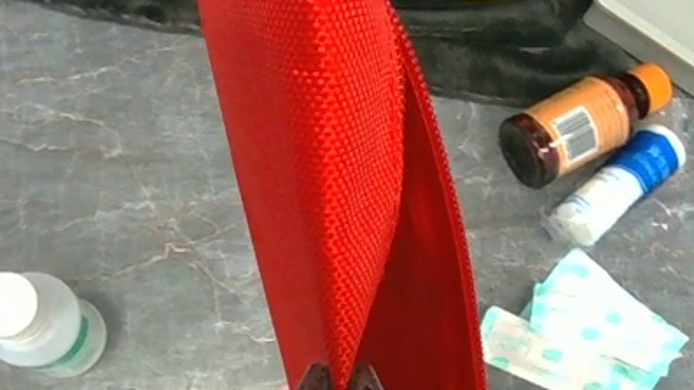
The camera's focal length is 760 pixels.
The breadth of the brown bottle @ (572, 128) is about 4.2 cm.
At full length, the brown bottle @ (572, 128) measures close to 10.5 cm.
From the camera's viewpoint, the closer of the brown bottle @ (572, 128) and the white bottle @ (42, 327) is the white bottle.
